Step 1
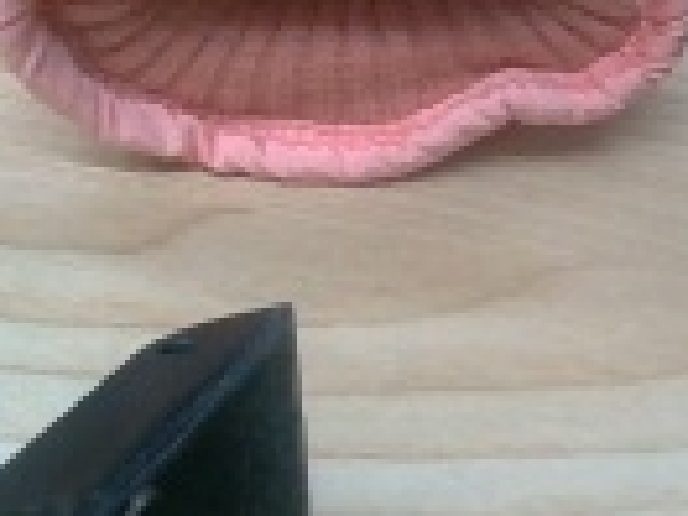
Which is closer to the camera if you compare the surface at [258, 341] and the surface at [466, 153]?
the surface at [258, 341]

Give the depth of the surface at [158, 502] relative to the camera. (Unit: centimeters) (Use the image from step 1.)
around 7.3 cm

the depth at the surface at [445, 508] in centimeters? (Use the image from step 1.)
around 14.1 cm

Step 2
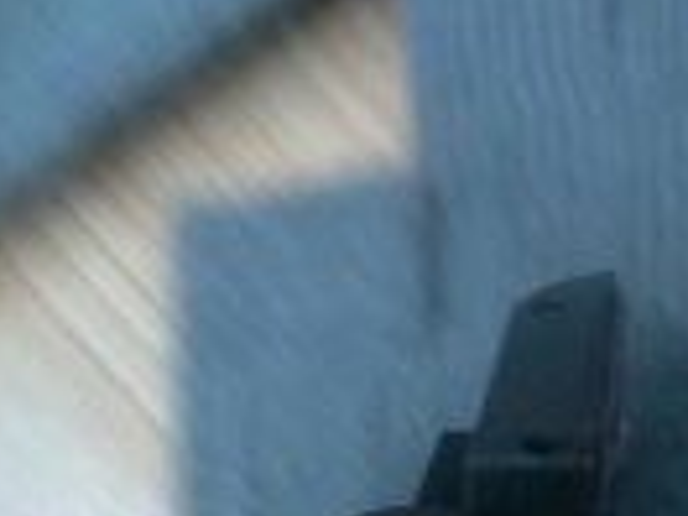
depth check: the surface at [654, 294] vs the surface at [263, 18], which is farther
the surface at [263, 18]

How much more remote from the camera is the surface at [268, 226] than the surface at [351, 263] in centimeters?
around 2.3 cm

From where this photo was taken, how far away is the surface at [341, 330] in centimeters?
around 10.9 cm

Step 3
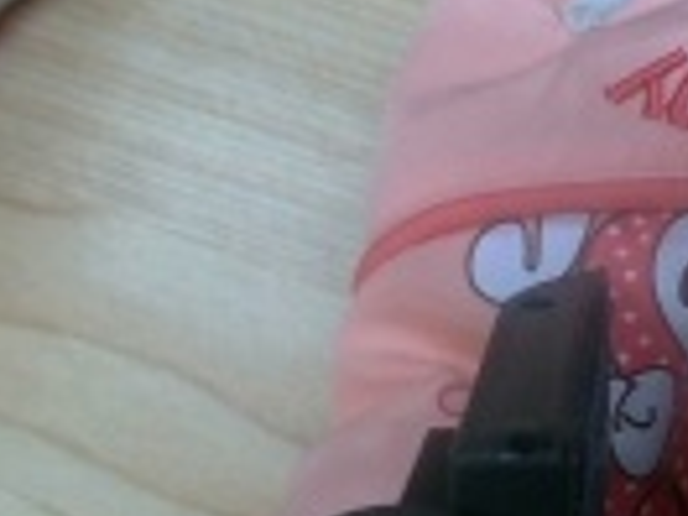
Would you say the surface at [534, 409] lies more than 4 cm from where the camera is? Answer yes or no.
yes

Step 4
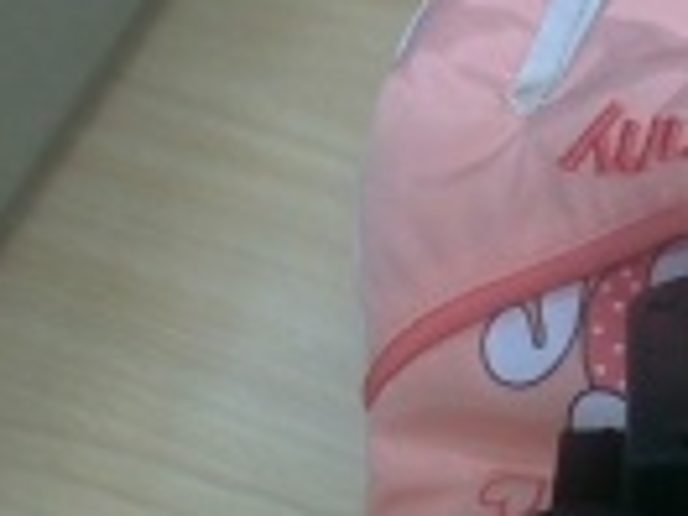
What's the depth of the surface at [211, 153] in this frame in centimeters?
around 29.6 cm

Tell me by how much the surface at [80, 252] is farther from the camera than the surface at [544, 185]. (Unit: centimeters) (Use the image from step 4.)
around 16.3 cm

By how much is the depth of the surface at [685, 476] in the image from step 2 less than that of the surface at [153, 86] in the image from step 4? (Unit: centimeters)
22.1 cm

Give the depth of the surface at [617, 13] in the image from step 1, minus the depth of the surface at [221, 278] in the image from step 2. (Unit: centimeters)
3.5 cm

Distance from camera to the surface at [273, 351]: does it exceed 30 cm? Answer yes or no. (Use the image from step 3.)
no

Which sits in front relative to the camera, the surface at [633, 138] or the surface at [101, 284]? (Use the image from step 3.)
the surface at [633, 138]

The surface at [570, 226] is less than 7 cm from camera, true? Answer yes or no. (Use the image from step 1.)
no

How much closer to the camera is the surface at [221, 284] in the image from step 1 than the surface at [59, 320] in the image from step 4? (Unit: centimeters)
10.7 cm

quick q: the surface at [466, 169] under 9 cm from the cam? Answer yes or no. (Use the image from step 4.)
no

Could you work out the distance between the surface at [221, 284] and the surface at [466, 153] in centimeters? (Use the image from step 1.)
around 4.6 cm

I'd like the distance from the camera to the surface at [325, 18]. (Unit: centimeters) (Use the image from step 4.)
around 31.3 cm

